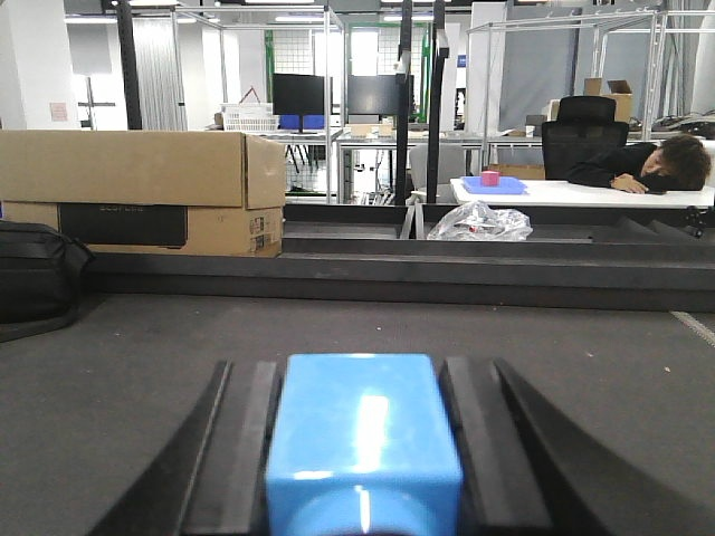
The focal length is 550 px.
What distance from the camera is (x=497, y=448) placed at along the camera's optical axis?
85 mm

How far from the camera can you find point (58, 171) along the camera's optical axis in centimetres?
98.2

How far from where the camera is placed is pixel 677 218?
172.0cm

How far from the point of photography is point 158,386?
0.69 metres

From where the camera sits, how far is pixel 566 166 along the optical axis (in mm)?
2778

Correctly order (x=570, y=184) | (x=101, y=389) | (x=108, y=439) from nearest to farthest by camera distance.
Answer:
(x=108, y=439), (x=101, y=389), (x=570, y=184)

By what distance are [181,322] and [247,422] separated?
0.83m

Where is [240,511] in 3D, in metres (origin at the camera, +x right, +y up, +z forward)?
(-0.015, -0.035, 0.074)

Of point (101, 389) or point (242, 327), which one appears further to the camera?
point (242, 327)

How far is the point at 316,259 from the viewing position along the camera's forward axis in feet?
3.09

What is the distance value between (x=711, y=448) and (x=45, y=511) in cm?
63.4

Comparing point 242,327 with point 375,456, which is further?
point 242,327

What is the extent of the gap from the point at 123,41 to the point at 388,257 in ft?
4.38

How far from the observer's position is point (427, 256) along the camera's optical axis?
1.14 meters

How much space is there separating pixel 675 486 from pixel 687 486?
1.2 centimetres

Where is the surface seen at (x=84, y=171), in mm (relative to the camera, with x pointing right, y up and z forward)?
(-477, 138, 977)

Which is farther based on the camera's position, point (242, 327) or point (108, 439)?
point (242, 327)

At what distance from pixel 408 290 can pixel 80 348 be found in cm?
50.7

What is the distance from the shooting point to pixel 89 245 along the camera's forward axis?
3.293 feet

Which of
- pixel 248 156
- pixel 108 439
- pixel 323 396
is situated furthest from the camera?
pixel 248 156

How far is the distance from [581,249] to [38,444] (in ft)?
3.15

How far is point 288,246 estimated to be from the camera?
1.18m

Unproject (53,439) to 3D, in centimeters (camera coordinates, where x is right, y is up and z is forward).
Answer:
(-31.9, -20.0, 58.6)
